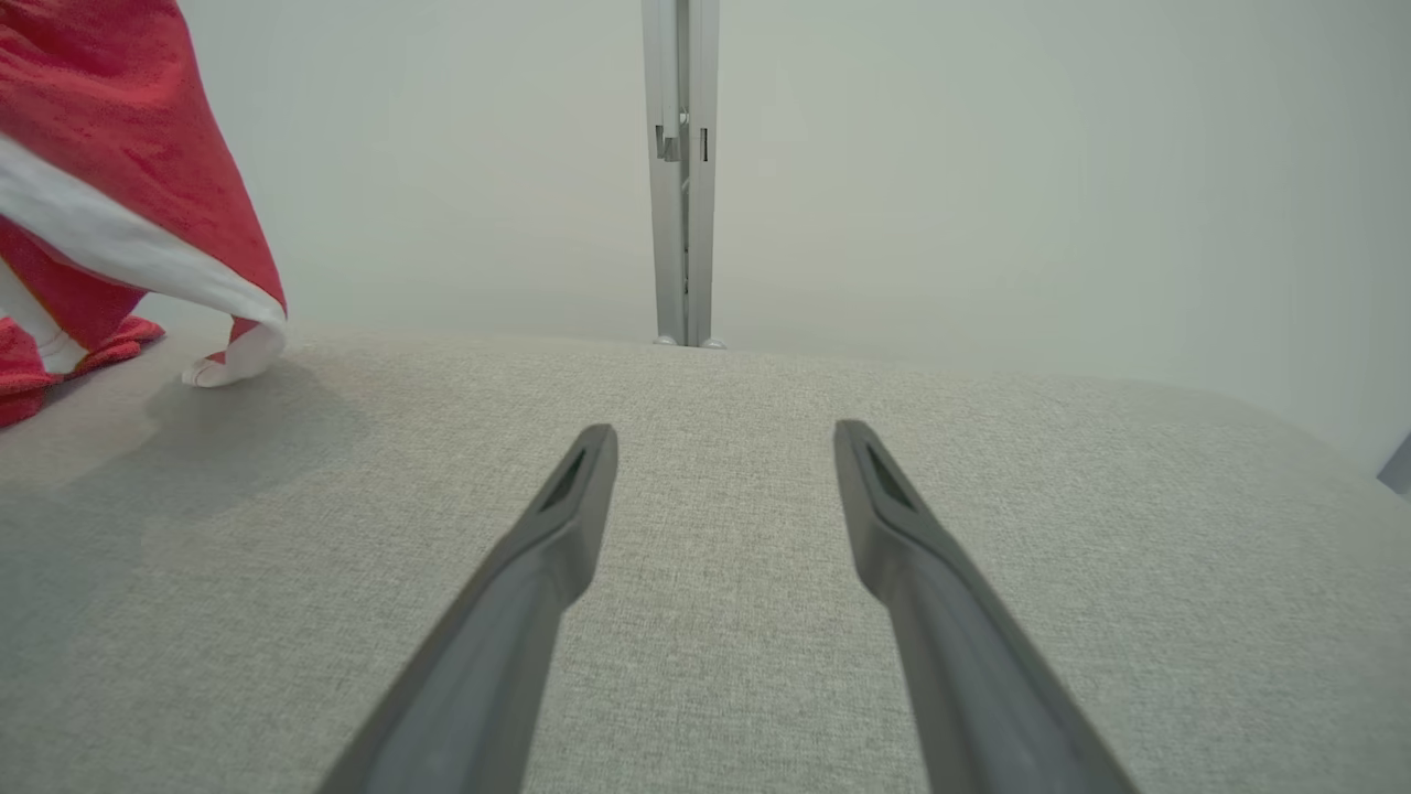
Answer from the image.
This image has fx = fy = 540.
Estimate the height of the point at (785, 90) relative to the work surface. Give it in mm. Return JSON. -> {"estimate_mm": 166}
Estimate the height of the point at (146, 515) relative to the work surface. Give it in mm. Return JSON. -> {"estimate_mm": 0}
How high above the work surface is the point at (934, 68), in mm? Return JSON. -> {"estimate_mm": 193}
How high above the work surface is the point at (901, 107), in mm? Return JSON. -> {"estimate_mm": 155}
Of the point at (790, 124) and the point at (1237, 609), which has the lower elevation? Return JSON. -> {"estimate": "point at (1237, 609)"}
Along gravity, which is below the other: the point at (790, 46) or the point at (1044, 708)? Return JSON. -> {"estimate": "point at (1044, 708)"}
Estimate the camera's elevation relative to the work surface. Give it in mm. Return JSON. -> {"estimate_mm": 187}
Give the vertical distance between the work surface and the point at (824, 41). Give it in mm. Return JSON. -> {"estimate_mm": 214}
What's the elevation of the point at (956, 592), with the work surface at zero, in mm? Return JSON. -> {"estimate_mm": 130}
